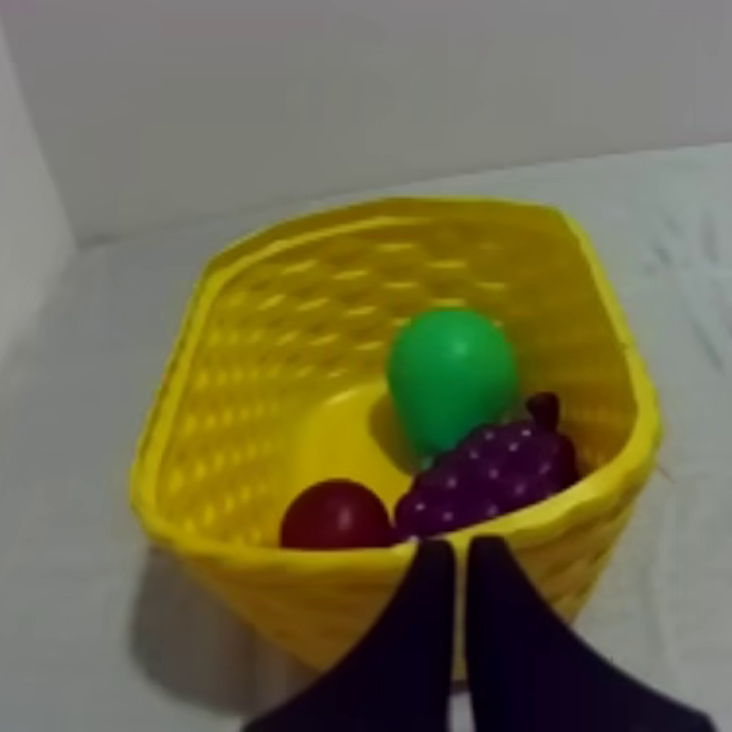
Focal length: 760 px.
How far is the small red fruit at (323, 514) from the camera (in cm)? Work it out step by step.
Real size ≈ 4.4 cm
Opposite edges: (285, 514), (388, 514)
Size in the image = 388 - 285 = 103 px
Distance = focal length · real size / size in the image = 760 · 4.4 / 103 = 32.5 cm
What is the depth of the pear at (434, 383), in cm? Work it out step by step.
Real size ≈ 6.8 cm
Opposite edges: (392, 406), (511, 343)
Size in the image = √((511 - 392)² + (406 - 343)²) = 135 px
Distance = focal length · real size / size in the image = 760 · 6.8 / 135 = 38.3 cm
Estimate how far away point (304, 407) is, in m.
0.421
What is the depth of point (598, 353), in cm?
32.2
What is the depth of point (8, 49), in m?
0.567
